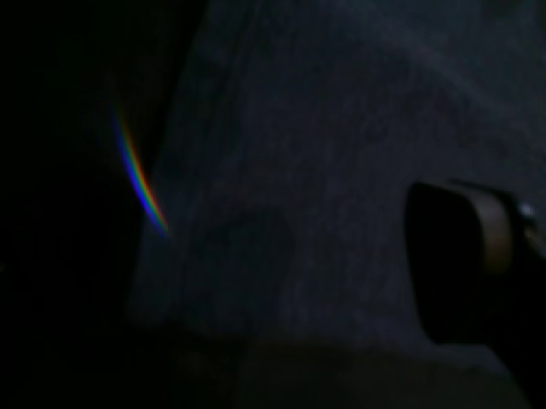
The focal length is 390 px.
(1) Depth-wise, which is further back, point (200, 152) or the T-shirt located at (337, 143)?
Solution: T-shirt located at (337, 143)
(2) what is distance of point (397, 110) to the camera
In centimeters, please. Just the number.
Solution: 15.8
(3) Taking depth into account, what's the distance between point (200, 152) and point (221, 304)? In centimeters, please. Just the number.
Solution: 4.8
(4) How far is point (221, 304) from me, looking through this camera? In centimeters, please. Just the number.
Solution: 12.0
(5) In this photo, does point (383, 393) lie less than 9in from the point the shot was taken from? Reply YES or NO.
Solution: YES.
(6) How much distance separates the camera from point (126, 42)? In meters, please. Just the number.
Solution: 0.106
